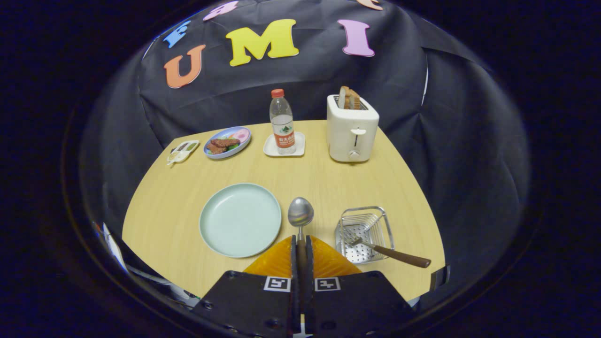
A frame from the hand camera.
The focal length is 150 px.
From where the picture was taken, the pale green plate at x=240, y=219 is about 315 mm away.
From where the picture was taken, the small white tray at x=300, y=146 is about 502 mm away.
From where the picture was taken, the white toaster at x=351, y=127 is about 335 mm away.
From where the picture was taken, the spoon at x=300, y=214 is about 178 mm away.
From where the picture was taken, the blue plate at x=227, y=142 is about 512 mm away.
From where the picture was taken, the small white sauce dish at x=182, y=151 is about 522 mm away.
